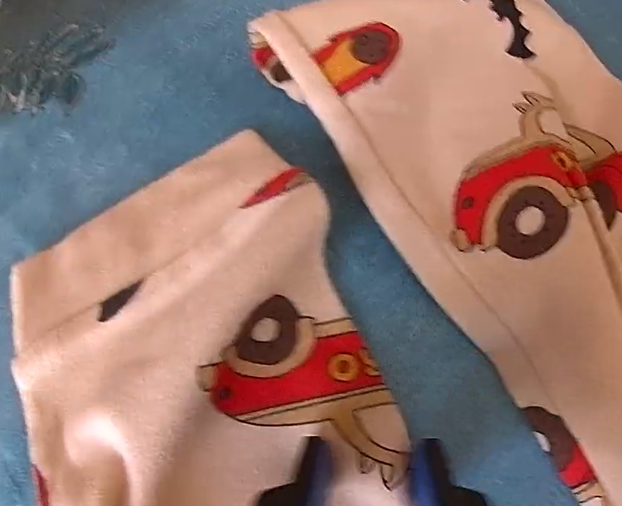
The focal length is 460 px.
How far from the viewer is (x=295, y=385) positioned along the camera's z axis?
0.389 feet

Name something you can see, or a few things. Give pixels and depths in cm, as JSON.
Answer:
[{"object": "car-print trousers", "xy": [547, 221], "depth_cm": 11.7}]

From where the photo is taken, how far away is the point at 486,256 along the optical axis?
122 mm

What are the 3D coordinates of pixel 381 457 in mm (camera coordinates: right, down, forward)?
(18, 52, 110)

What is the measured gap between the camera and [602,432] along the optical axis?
0.099 metres

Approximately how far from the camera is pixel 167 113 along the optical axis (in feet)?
0.525

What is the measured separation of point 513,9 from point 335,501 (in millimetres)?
176

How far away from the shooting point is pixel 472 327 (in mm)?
121

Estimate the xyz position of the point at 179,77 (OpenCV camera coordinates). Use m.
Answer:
(-0.052, -0.069, 0.167)

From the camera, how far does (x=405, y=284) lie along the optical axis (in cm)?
12.9

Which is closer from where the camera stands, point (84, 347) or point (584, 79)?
point (84, 347)

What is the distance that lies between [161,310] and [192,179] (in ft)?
0.146

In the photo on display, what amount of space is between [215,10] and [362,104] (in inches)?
3.96

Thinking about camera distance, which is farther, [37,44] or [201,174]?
[37,44]

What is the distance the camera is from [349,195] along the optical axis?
0.463 ft

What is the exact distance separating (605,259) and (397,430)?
0.076 m

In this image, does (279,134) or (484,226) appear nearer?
(484,226)

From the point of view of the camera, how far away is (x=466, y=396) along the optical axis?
115 millimetres
